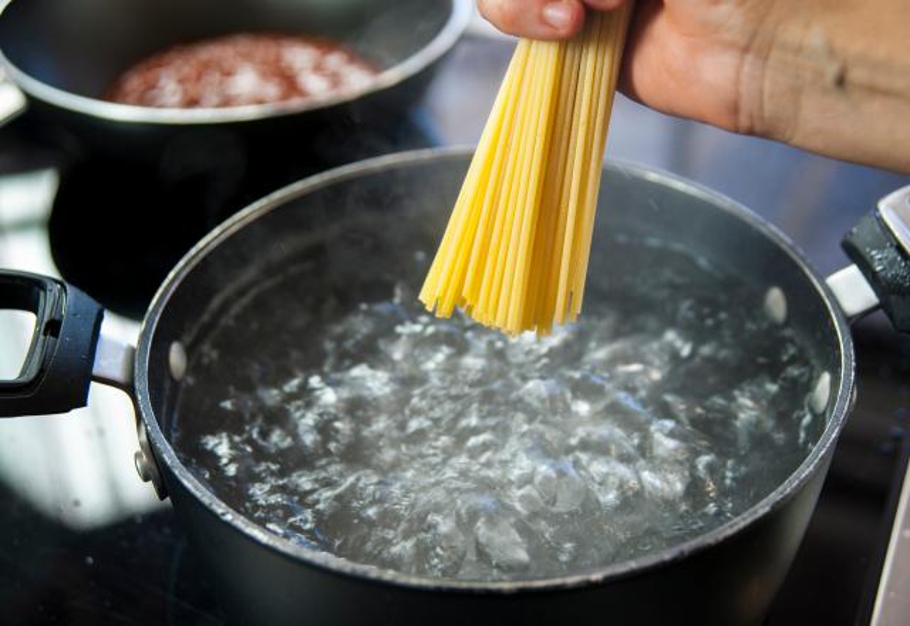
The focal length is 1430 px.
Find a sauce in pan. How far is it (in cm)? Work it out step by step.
Pixel: (242, 73)
Opposite edges: (108, 90), (370, 64)
Size in pixels = sqrt((370 - 108)^2 + (90 - 64)^2) = 263 px
Actual size ≈ 13.7 cm
Distance = focal length * actual size / size in pixels = 1430 * 13.7 / 263 = 74.5 cm
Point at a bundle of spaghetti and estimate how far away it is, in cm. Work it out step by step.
Pixel: (533, 188)
Opposite edges: (488, 325), (590, 14)
Size in pixels = sqrt((590 - 488)^2 + (325 - 14)^2) = 327 px
Actual size ≈ 10.8 cm
Distance = focal length * actual size / size in pixels = 1430 * 10.8 / 327 = 47.2 cm
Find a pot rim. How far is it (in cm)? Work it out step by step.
Pixel: (494, 585)
Opposite edges: (135, 374), (846, 414)
Size in pixels = sqrt((846 - 135)^2 + (414 - 374)^2) = 712 px
Actual size ≈ 21.6 cm
Distance = focal length * actual size / size in pixels = 1430 * 21.6 / 712 = 43.4 cm
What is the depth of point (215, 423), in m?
0.539
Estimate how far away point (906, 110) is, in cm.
47.8
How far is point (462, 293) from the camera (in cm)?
48.6
